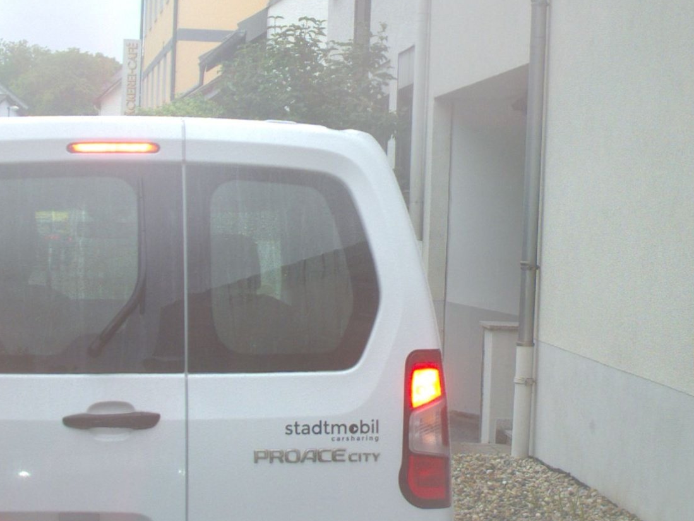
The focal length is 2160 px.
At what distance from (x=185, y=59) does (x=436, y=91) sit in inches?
1606

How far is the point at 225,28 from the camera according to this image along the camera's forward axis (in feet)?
178

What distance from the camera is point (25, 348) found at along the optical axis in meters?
5.46

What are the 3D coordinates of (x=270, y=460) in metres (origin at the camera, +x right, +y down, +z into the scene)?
(-0.20, 0.50, 5.51)

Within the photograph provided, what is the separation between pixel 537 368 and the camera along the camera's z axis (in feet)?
45.5

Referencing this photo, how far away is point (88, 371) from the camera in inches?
215

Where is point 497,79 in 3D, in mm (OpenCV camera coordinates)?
(1179, -1400, 16896)

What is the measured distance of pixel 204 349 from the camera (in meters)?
5.51

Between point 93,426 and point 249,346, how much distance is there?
444mm

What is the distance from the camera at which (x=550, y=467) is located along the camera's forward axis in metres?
13.6

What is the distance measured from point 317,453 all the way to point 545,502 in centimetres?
648

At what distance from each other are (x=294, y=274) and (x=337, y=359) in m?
0.26

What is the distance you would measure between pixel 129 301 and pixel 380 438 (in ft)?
2.41

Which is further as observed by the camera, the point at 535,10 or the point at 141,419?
the point at 535,10

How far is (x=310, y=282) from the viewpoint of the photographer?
561cm

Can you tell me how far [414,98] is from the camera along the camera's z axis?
22.7 m

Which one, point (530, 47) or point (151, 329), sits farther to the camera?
point (530, 47)

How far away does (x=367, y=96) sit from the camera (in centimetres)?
2042

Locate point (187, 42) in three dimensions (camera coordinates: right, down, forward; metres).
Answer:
(-4.35, -5.91, 59.09)

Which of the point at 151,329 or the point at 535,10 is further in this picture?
the point at 535,10

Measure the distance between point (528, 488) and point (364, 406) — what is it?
6.97 m
